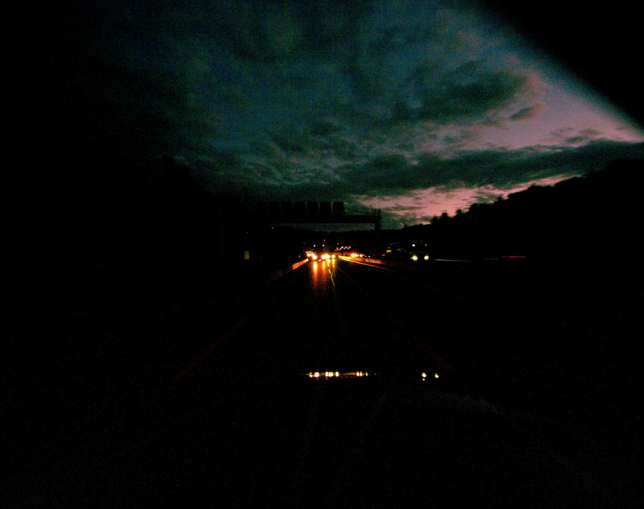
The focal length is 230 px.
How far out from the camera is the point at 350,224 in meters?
31.0

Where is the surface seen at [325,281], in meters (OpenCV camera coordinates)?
(0.15, 1.43, 13.08)

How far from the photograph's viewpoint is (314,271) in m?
21.2

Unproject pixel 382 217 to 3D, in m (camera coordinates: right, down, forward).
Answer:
(8.00, -5.34, 30.73)

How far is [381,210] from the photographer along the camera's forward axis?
3080cm

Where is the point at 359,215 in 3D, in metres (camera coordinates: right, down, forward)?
(4.86, -5.58, 30.66)

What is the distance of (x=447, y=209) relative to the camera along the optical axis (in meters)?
68.9

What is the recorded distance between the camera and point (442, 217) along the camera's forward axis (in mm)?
69567

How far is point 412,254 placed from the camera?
128ft

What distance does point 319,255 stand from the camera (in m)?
48.3

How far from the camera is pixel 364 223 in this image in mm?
31183

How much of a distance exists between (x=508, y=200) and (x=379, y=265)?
46030 mm

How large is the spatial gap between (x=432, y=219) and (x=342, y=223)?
57050mm

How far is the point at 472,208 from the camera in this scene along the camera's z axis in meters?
61.0
